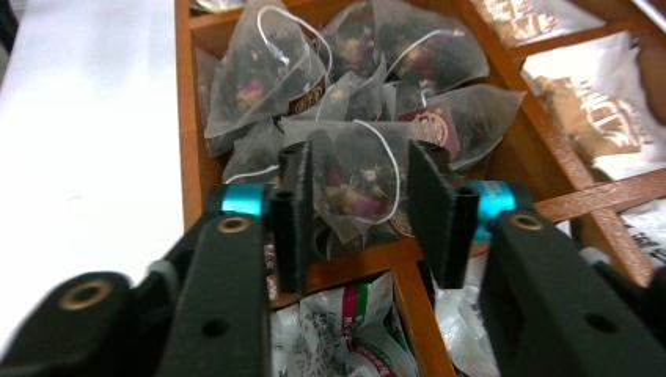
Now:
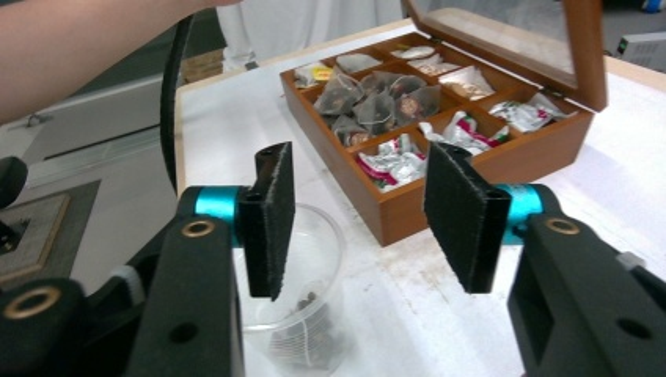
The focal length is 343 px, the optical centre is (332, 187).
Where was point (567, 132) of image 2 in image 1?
out of view
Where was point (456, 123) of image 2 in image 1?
hidden
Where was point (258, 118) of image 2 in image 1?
[151, 37]
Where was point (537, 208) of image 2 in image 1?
on the gripper
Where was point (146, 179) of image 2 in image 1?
hidden
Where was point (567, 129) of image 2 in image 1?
out of view
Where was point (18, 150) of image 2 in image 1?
out of view
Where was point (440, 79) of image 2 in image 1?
[528, 63]
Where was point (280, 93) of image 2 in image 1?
out of view
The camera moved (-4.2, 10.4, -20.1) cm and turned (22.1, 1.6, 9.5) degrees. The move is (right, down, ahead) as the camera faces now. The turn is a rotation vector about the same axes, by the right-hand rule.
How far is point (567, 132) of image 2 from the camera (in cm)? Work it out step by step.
Match in image 1: out of view, so can't triangulate
Depth by eye ≈ 27.0 cm
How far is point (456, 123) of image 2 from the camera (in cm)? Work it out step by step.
Match in image 1: hidden, so can't triangulate
Depth by eye ≈ 29.1 cm
